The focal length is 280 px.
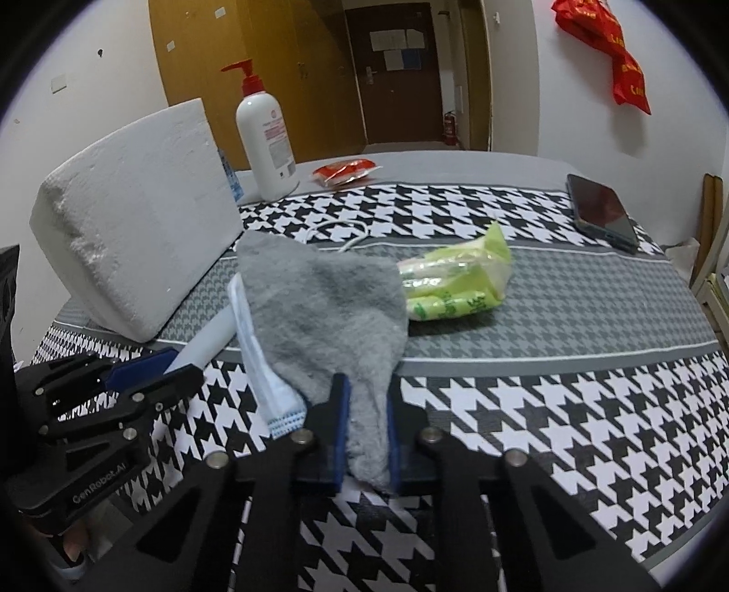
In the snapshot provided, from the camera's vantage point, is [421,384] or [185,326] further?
[185,326]

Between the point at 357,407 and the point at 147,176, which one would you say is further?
the point at 147,176

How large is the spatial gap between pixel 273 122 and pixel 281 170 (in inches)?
2.61

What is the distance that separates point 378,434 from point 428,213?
20.7cm

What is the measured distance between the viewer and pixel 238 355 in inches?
6.35

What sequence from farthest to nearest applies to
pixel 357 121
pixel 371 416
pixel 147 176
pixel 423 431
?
pixel 357 121
pixel 147 176
pixel 371 416
pixel 423 431

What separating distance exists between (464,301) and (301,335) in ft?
0.268

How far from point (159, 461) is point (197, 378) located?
0.060 meters

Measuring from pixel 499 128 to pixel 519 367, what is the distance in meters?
1.832

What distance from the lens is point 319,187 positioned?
1.098 ft

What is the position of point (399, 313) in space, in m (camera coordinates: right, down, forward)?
(0.017, 0.002, 0.136)

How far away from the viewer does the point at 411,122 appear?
3.006 meters

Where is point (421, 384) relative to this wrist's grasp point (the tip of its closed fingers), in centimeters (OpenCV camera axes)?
(2.6, 0.0, 0.2)

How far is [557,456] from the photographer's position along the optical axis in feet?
0.298

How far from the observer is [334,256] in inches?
5.26

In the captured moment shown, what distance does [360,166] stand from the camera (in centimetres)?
30.8

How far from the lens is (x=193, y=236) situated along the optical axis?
212mm

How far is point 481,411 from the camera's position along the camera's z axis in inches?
4.57

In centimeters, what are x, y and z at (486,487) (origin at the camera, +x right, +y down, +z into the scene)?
(3.5, 5.1, 6.3)

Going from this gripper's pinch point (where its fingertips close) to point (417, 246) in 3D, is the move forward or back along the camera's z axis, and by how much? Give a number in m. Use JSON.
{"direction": "forward", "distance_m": 0.082}

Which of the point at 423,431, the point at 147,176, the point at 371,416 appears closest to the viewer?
the point at 423,431

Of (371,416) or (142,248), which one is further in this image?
(142,248)

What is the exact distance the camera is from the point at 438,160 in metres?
0.352

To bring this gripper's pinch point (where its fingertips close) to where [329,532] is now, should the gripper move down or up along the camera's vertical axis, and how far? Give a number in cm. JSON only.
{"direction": "down", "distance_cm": 5.5}

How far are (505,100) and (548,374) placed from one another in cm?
170.2

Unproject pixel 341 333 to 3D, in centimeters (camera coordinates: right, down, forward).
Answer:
(-1.1, 1.1, 12.8)

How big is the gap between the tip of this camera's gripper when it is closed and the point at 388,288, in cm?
4.8
